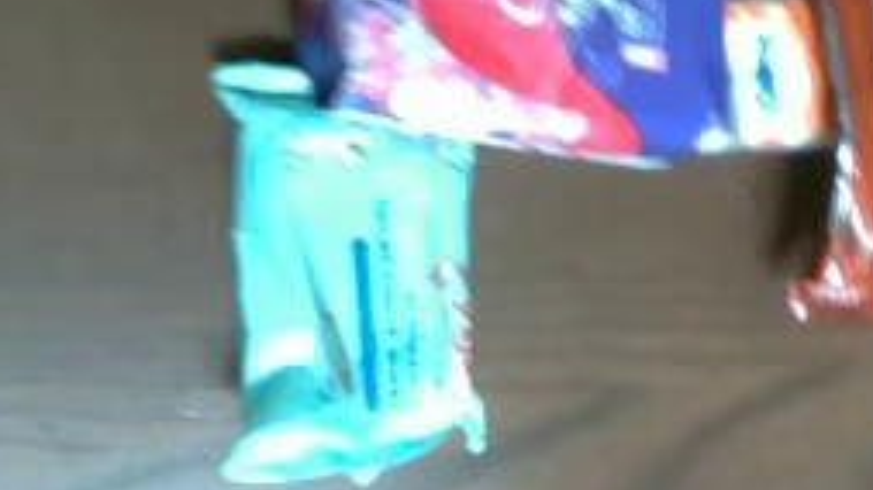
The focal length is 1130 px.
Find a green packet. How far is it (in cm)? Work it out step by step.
Location: (353, 191)
Endpoints: (241, 274), (465, 268)
Size in the image = √((465 − 241)² + (274 − 268)²) = 224 px
Physical size ≈ 6.7 cm
Depth = focal length × physical size / size in the image = 1130 × 6.7 / 224 = 33.8 cm
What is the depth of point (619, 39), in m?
0.316
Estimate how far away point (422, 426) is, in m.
0.322
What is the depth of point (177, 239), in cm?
34.2
